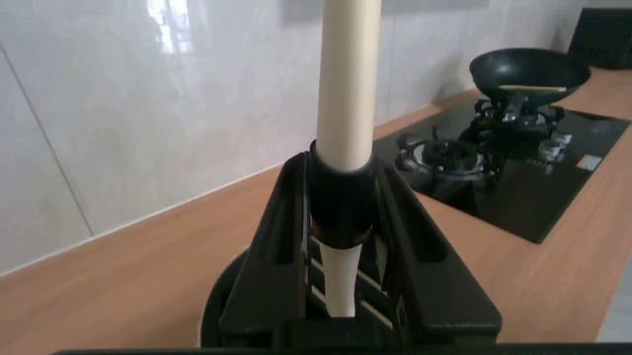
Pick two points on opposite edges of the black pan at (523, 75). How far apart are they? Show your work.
True size ≈ 27.1 cm
Edges: (482, 92), (571, 57)
Size in pixels = sqrt((571 - 482)^2 + (92 - 57)^2) = 96 px
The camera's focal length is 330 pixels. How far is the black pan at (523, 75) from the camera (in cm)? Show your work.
Distance = focal length * true size / size in pixels = 330 * 27.1 / 96 = 93.2 cm
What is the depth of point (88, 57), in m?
0.451
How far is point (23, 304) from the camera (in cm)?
41.6
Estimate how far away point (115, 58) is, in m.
0.473
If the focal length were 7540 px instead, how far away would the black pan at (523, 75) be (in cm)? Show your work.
Distance = focal length * true size / size in pixels = 7540 * 27.1 / 96 = 2128.5 cm
